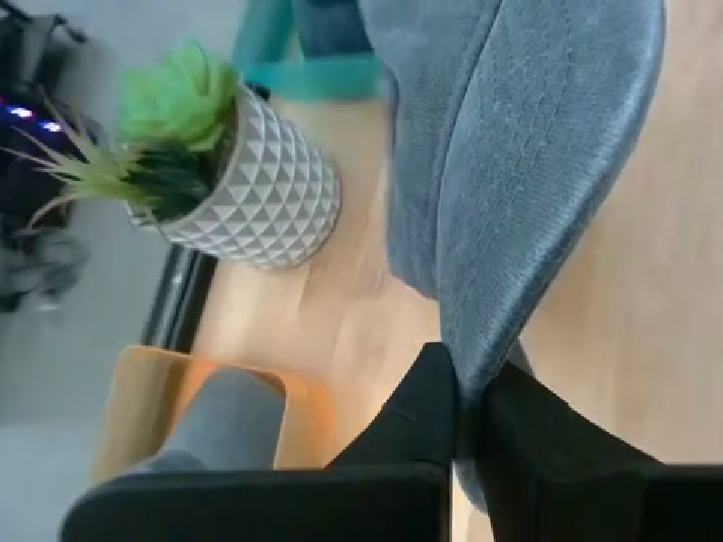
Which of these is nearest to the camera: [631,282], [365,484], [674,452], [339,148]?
[365,484]

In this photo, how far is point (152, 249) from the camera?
1.93m

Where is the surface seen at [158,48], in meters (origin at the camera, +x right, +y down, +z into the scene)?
(-0.898, -0.992, 2.269)

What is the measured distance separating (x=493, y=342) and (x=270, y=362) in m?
0.37

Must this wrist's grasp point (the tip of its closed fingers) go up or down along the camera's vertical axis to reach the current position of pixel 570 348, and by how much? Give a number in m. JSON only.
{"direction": "down", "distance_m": 0.032}

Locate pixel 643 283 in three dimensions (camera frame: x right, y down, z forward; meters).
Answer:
(0.184, 0.008, 0.300)

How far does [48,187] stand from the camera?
2.23m

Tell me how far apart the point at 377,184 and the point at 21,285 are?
2426 mm

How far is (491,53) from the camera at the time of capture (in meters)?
0.10

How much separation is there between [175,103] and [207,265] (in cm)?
19.5

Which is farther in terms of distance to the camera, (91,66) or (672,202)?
(91,66)

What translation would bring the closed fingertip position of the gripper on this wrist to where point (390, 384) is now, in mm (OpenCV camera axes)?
(2, 67, 266)

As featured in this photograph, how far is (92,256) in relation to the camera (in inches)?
83.42

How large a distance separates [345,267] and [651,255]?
0.24m

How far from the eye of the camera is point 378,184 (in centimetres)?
42.6

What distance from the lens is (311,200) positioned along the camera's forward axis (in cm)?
40.1

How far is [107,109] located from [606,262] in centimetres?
253.1

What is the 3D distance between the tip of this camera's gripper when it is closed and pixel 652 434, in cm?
24.3

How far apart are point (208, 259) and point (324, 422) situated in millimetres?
208

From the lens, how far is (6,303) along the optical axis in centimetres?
233.1

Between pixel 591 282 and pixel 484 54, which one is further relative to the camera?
pixel 591 282

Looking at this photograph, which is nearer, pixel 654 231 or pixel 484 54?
pixel 484 54

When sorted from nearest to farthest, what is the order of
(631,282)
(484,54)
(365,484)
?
(365,484) → (484,54) → (631,282)

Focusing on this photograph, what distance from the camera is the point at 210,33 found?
2.10 meters

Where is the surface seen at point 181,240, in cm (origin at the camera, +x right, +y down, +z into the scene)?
(-13.1, -2.3, 37.1)

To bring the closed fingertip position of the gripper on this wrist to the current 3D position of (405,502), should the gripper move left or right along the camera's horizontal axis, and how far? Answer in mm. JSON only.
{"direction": "left", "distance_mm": 18}

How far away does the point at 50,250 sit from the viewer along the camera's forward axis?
2.27 meters
